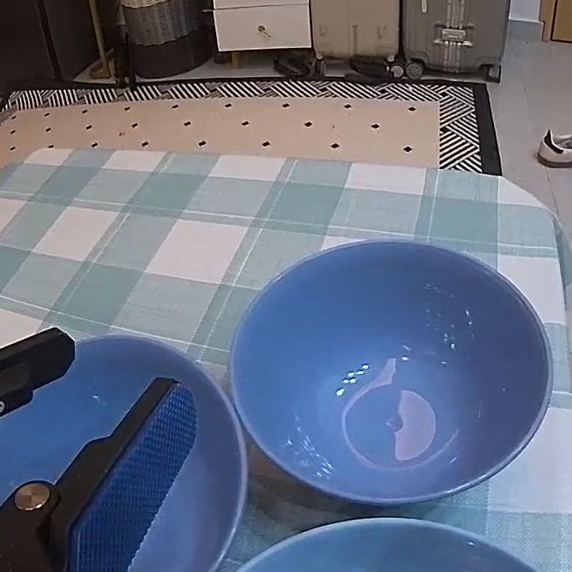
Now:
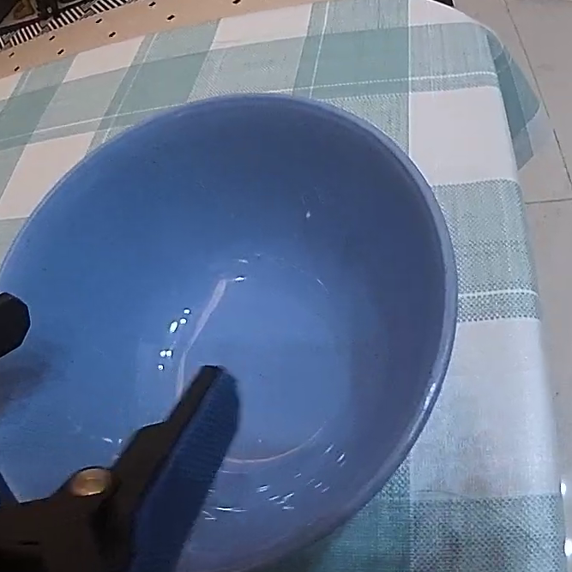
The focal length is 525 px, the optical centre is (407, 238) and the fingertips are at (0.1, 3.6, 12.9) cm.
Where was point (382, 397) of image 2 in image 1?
[480, 441]
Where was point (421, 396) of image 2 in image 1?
[517, 443]
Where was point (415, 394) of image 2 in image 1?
[514, 441]
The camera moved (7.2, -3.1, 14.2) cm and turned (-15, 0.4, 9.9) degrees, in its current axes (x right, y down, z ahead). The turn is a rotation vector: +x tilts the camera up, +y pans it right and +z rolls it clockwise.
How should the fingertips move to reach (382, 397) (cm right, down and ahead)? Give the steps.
Match in image 1: (480, 441)
Lens distortion: too large to triangulate
Depth: about 18.4 cm
Right of the camera: about -0.9 cm
Down from the camera: about 5.8 cm
Offset = (right, down, depth) - fingertips = (-0.9, 5.8, 18.4) - (0.1, 3.6, 12.9) = (-1.0, 2.2, 5.5) cm
Between the fingers? no
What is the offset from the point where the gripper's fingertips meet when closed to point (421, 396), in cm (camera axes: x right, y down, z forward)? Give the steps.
Match in image 1: (517, 443)
Lens distortion: too large to triangulate
Depth: about 14.2 cm
Right of the camera = (x - centre x) * depth / focal length = (421 - 407) * 14.2 / 525 = 0.4 cm
Down from the camera = (y - centre y) * depth / focal length = (396 - 238) * 14.2 / 525 = 4.3 cm
Offset = (right, down, depth) - fingertips = (0.4, 4.3, 14.2) - (0.1, 3.6, 12.9) = (0.3, 0.7, 1.3) cm
Between the fingers? maybe
